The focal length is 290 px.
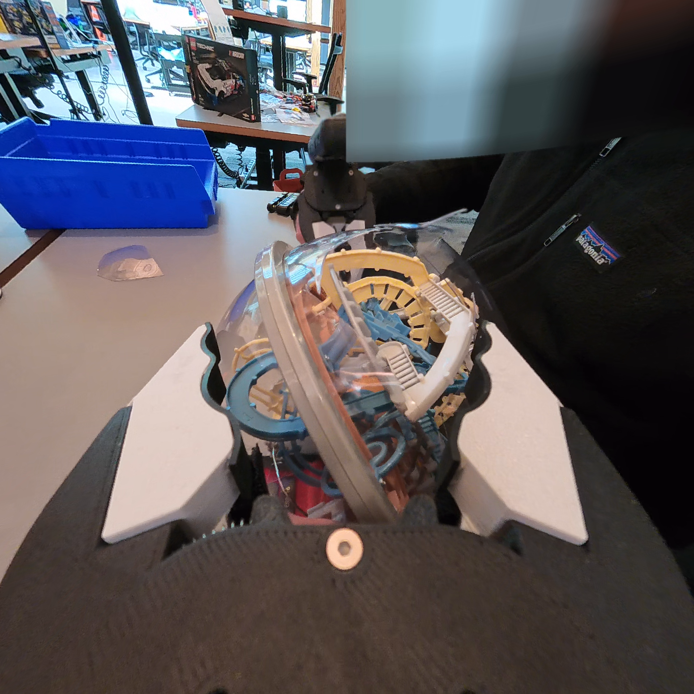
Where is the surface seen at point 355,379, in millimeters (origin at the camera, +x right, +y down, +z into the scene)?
(3, 12, 106)

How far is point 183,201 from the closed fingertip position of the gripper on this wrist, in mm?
470

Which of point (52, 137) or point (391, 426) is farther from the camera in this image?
point (52, 137)

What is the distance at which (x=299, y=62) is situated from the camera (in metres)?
4.366

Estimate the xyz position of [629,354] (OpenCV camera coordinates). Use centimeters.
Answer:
(21.5, 0.5, 22.2)

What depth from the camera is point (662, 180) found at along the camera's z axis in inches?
8.53

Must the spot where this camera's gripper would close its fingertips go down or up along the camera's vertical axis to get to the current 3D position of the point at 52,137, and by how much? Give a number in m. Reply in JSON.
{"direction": "up", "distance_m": 0.358}

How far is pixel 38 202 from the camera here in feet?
1.401

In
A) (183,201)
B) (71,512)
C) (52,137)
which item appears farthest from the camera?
(52,137)

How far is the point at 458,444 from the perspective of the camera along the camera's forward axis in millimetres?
71

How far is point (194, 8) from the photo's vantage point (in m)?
4.293

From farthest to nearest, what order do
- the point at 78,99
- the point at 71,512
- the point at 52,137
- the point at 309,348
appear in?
the point at 78,99 → the point at 52,137 → the point at 309,348 → the point at 71,512

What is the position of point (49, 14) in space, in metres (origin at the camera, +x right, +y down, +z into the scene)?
(-2.014, -2.249, 1.970)

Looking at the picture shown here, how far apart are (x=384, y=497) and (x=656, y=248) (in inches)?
10.75

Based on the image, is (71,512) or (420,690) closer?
(420,690)

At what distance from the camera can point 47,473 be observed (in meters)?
0.232

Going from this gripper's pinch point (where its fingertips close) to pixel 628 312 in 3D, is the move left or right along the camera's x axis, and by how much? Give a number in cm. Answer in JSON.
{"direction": "right", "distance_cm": 21.1}

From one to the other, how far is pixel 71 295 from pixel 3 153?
29.6 centimetres

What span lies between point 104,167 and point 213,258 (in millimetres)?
181

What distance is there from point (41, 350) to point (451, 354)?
41.0cm

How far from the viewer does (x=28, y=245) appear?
1.395 ft

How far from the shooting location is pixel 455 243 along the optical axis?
1.417ft

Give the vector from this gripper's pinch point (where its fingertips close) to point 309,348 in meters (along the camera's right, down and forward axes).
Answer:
(-0.013, 0.016, -0.050)

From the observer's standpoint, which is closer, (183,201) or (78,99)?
(183,201)

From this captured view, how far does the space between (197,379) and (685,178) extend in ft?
1.090

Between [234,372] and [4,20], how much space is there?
3.401 m

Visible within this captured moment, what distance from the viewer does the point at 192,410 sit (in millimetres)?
81
